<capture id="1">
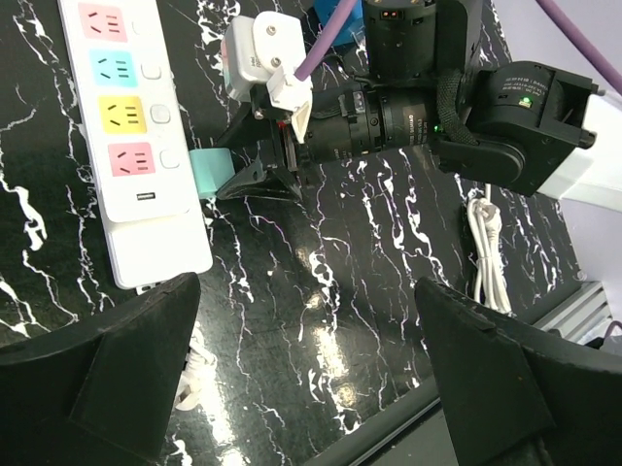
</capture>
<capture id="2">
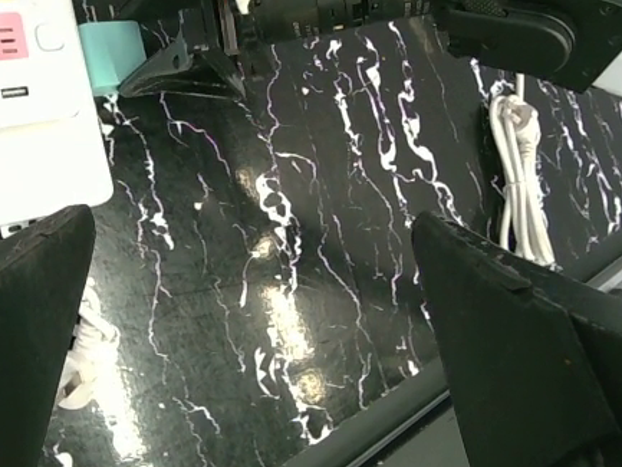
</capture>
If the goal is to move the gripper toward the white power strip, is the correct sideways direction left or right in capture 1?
left
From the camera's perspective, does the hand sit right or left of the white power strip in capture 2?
right
